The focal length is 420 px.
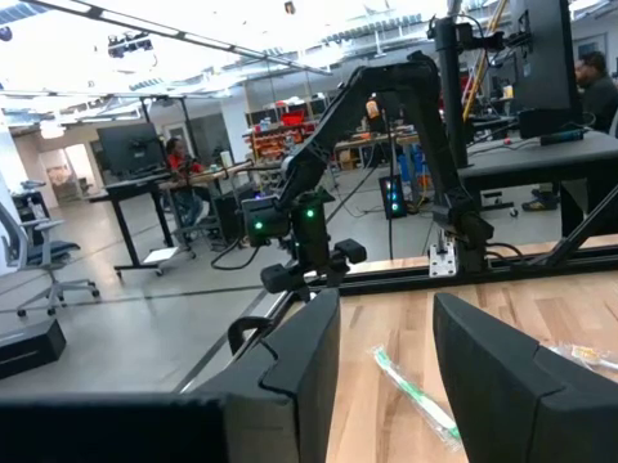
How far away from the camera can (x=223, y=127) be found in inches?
188.91

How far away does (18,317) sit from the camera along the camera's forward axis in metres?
3.102

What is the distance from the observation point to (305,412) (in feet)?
0.218

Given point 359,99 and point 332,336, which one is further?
point 359,99

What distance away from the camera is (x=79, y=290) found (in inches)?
133.05

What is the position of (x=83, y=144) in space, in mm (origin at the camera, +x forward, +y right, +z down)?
(4793, -2452, -949)

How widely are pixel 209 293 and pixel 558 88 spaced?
2.346 metres

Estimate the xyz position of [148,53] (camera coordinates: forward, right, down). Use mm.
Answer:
(4629, -1698, -1907)

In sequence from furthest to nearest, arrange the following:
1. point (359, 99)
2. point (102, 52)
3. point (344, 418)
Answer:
1. point (102, 52)
2. point (359, 99)
3. point (344, 418)

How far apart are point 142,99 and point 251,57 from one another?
127.7cm

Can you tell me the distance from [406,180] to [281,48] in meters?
2.325

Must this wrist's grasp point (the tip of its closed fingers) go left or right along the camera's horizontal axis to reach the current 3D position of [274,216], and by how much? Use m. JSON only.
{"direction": "left", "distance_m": 0.071}

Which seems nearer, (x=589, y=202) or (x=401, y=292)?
(x=401, y=292)

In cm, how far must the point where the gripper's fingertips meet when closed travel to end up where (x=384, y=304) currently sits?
50.2

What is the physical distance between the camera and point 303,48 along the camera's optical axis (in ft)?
15.396

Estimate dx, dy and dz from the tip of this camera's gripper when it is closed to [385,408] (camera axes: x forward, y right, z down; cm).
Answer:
(30.3, 5.7, 15.8)

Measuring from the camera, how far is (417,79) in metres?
0.578

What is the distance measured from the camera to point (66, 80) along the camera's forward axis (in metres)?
4.463

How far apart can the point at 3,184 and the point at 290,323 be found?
4656 millimetres

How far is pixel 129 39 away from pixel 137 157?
170.1 cm

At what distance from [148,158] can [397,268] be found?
342.0 cm

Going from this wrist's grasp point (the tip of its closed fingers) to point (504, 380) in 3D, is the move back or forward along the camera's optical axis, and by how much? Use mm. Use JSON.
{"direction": "back", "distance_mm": 44}

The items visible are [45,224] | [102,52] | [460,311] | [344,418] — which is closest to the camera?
[460,311]

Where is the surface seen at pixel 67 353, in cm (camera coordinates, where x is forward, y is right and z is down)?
(246.6, -135.3, 68.8)

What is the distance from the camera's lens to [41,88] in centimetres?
439.0

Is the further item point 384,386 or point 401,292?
point 401,292

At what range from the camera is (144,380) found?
2.034 metres
